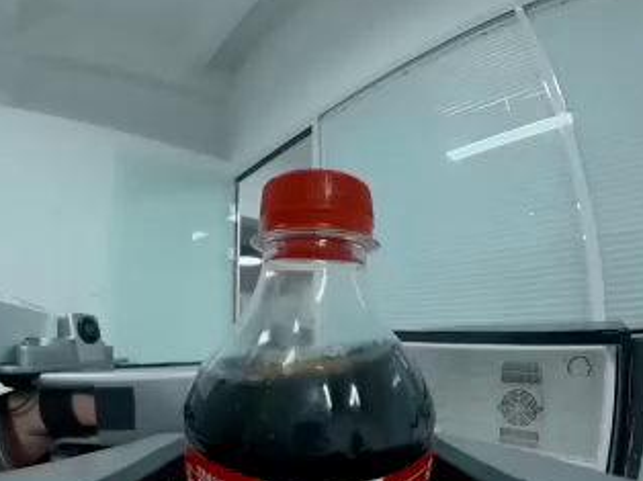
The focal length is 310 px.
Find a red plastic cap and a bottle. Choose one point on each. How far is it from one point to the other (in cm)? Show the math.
Red plastic cap: pixel (318, 199), depth ≈ 8.3 cm
Bottle: pixel (310, 416), depth ≈ 6.7 cm
Difference in the image plane ≈ 5.3 cm
Depth difference = 8.3 − 6.7 = 1.6 cm
Straight-line distance = √(difference in the image plane² + depth difference²) = √(5.3² + 1.6²) = 5.5 cm
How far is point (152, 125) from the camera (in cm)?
191.4
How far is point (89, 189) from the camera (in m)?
1.64
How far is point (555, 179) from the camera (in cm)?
75.2
